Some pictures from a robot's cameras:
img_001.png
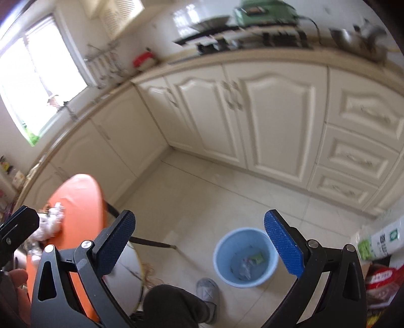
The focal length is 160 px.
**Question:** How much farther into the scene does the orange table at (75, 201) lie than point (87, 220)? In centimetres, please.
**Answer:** 6.1 cm

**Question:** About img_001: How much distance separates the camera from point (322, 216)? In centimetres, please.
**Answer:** 69.3 cm

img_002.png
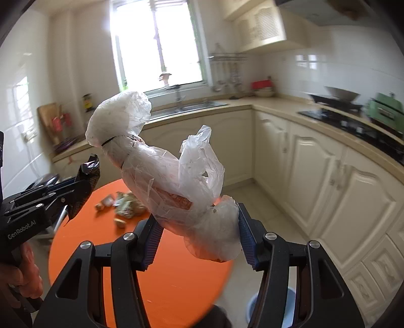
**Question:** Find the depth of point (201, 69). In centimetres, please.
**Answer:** 149.3 cm

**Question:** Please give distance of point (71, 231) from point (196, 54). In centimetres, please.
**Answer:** 184.9 cm

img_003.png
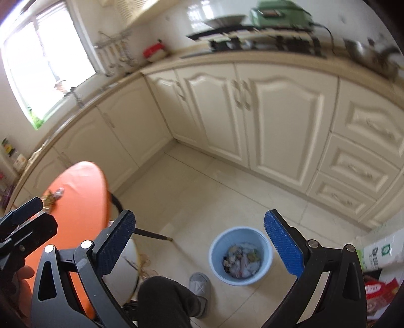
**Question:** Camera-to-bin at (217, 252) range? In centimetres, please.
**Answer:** 61.9 cm

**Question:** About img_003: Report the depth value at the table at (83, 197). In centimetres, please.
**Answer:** 29.6 cm

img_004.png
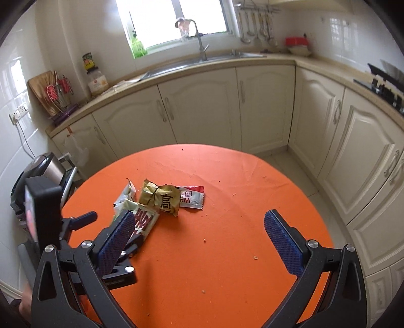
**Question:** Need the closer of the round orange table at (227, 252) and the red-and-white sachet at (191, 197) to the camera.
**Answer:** The round orange table

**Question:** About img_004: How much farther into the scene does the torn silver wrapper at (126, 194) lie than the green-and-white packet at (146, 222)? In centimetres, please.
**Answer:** 4.4 cm

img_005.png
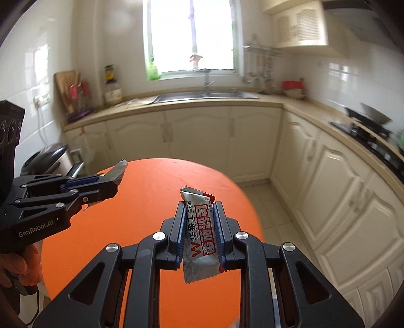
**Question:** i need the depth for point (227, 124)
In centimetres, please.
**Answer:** 103.3 cm

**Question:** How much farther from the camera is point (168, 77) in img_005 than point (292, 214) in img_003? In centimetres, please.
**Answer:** 50.3 cm

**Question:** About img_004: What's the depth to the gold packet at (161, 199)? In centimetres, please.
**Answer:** 21.7 cm

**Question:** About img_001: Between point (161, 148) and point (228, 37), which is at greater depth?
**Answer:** Point (161, 148)

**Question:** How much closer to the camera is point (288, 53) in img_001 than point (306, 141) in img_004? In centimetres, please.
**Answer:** 55.5 cm

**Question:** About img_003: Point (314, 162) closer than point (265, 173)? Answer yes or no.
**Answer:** Yes

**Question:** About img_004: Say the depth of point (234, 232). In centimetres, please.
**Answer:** 18.7 cm

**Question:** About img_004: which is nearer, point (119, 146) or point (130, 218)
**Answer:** Point (130, 218)

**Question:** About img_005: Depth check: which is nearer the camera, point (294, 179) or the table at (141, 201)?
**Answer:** The table at (141, 201)

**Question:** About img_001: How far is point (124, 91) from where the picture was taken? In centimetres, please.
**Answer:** 98.6 cm

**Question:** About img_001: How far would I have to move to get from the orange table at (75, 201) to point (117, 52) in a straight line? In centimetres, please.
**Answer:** 170.4 cm

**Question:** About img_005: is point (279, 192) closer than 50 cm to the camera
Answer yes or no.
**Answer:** No

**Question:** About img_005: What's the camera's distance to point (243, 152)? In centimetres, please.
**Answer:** 117.8 cm

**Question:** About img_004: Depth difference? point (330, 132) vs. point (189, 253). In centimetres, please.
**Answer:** 45.1 cm

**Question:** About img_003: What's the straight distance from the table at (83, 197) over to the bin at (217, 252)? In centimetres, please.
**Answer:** 57.8 cm

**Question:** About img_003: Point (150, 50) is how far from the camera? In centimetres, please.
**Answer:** 124.5 cm

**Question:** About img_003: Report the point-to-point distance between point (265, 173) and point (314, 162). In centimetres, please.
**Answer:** 35.5 cm

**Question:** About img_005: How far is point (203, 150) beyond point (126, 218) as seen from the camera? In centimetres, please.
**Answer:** 80.6 cm

